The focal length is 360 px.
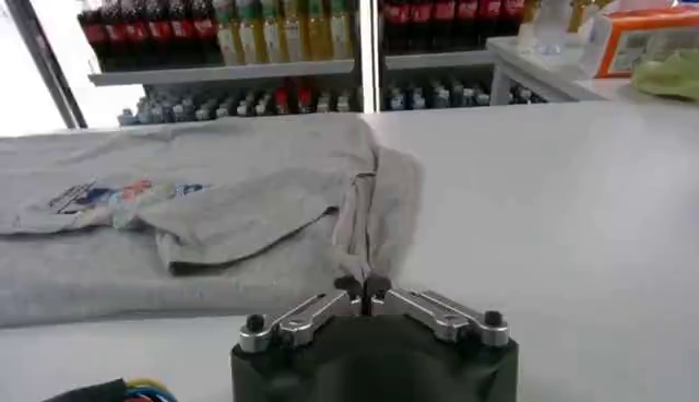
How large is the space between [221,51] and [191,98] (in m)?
0.267

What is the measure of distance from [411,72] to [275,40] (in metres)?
0.501

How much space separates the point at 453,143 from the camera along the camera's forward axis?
1.323ft

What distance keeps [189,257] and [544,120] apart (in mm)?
430

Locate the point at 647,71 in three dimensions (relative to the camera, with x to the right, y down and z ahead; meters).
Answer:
(0.420, -0.195, 0.513)

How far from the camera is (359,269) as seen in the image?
22.9 centimetres

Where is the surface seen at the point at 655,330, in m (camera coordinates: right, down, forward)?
(0.160, 0.065, 0.190)

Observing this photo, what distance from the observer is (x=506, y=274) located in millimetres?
230

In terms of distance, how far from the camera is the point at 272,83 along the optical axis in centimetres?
139.7

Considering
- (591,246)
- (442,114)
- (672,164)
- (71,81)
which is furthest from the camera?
(71,81)

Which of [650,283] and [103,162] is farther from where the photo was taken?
[103,162]

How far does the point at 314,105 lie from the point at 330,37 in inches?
8.95

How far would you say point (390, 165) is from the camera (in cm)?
35.1

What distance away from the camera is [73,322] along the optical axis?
219mm

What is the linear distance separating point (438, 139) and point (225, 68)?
38.39 inches

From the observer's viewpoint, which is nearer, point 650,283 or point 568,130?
point 650,283

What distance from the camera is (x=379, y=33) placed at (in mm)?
1048

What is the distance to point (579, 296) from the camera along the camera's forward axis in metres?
0.212

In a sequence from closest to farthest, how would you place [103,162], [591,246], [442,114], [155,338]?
1. [155,338]
2. [591,246]
3. [103,162]
4. [442,114]

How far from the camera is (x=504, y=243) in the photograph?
256mm

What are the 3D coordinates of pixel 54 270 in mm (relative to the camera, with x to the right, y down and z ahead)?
(-211, 44, 252)

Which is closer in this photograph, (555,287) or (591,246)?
(555,287)

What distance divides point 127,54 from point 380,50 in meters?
0.841
